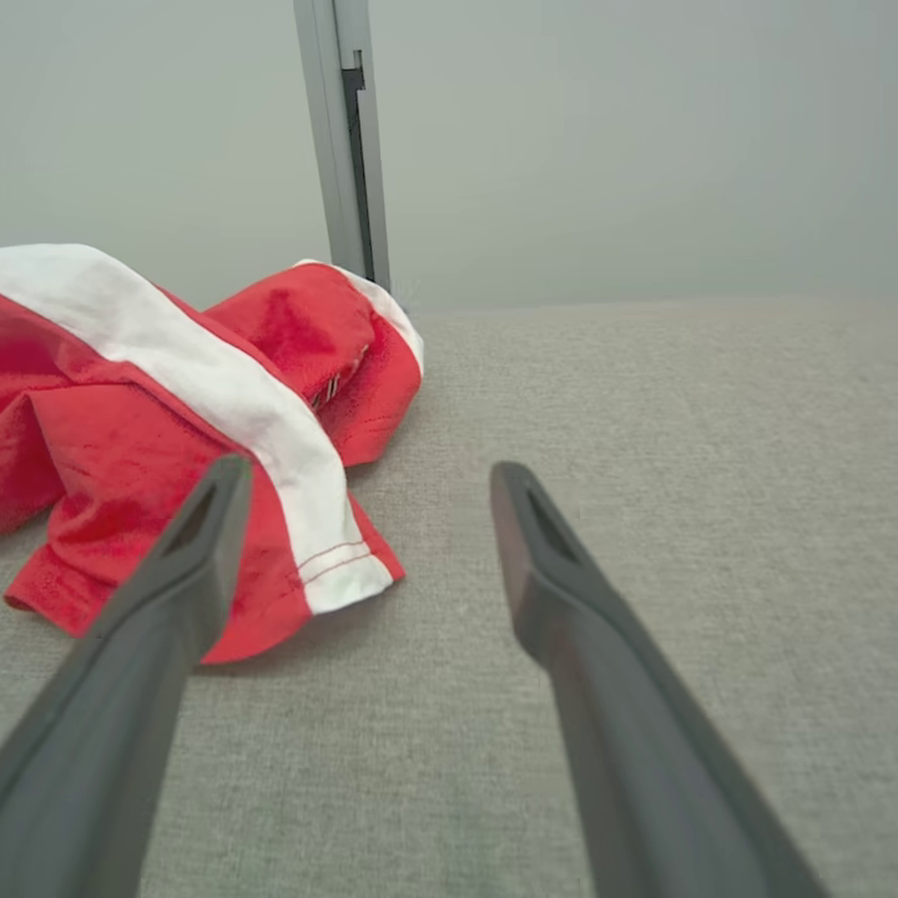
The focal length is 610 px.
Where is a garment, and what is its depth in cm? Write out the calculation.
Pixel: (34, 388)
Edge pixels: (53, 620), (81, 245)
Apparent span = sqrt((81 - 53)^2 + (620 - 245)^2) = 376 px
Real span: about 13.6 cm
Distance = focal length * real span / apparent span = 610 * 13.6 / 376 = 22.1 cm
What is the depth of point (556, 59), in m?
0.554
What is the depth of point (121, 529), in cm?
21.3
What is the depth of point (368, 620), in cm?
19.8
